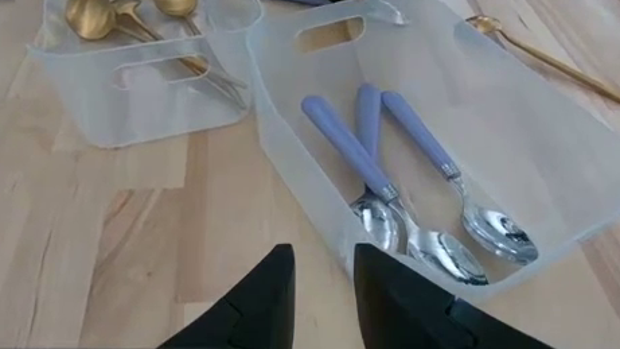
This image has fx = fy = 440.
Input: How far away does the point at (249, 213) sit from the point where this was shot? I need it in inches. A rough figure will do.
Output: 11 inches.
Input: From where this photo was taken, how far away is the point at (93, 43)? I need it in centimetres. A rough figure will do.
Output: Its depth is about 38 centimetres.
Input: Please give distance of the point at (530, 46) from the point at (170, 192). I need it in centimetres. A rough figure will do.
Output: Around 37 centimetres, point to point.
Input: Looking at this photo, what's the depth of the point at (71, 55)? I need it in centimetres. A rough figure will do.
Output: Its depth is about 25 centimetres.
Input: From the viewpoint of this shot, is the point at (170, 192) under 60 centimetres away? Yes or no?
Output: yes
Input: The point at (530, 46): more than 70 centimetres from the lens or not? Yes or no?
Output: no
